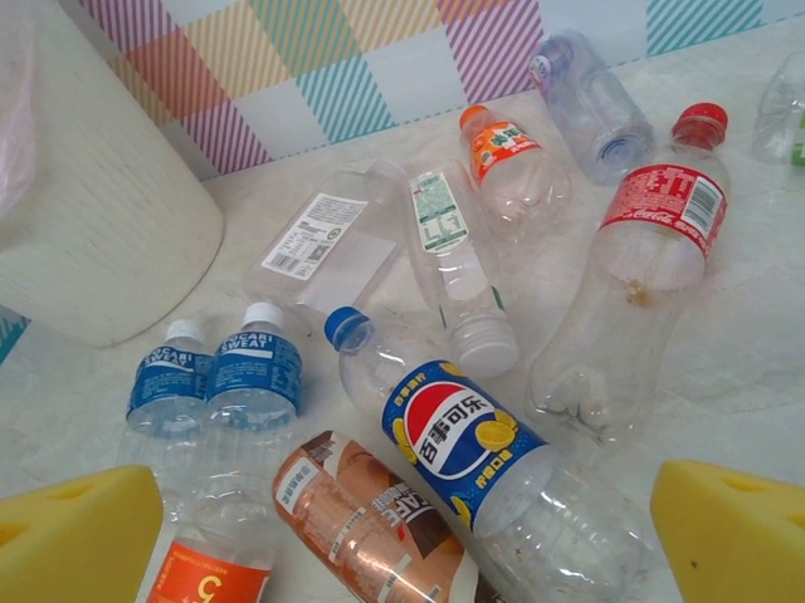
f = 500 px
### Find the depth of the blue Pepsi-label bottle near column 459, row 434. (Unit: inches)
9.4

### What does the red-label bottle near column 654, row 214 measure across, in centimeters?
6.0

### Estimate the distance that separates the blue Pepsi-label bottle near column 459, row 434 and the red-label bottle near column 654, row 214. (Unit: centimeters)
16.0

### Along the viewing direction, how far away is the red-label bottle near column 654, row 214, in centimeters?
26.8

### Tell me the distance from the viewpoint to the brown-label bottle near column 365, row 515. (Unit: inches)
9.3

